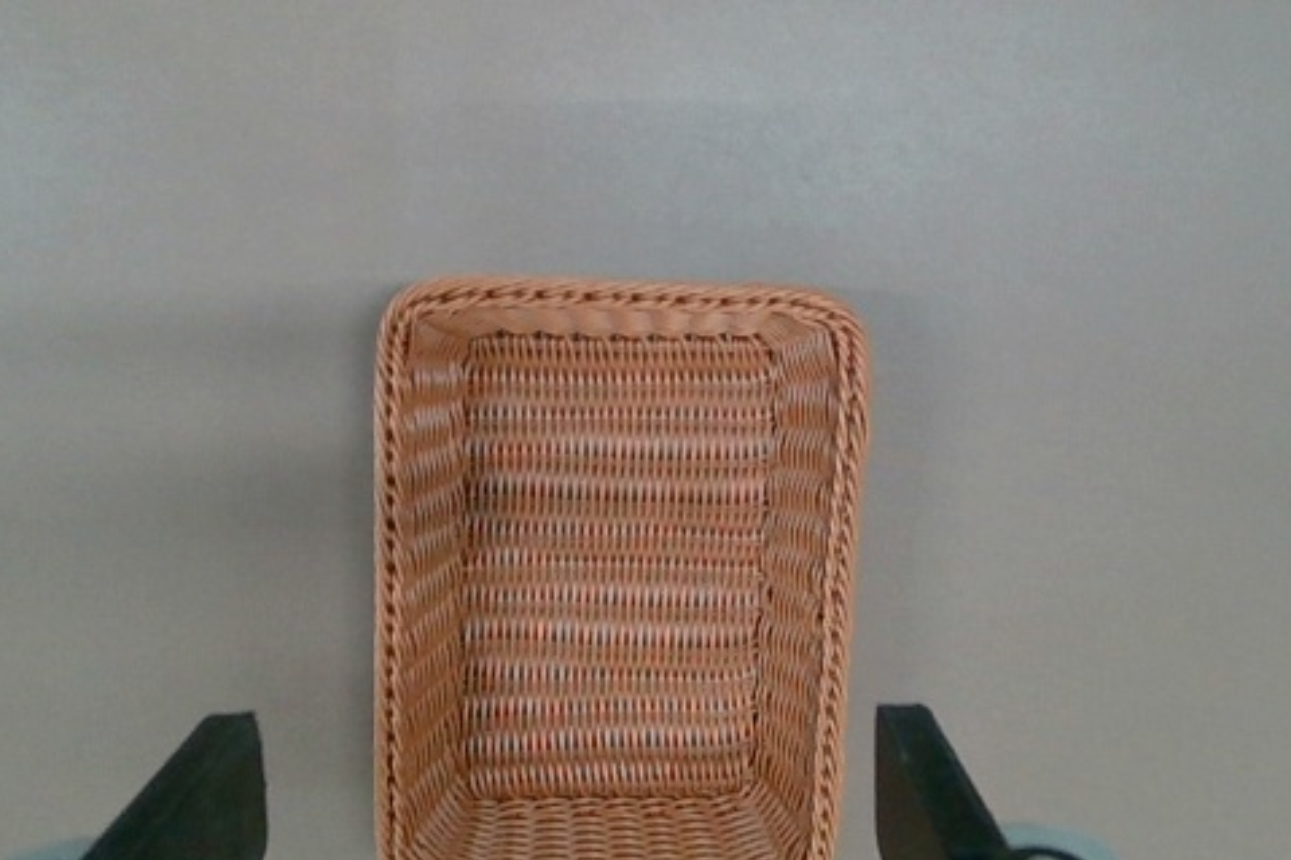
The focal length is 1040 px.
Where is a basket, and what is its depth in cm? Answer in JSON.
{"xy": [617, 463], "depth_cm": 57.8}
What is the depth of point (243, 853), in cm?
14.2
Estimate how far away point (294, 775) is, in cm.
60.1
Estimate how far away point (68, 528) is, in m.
0.58
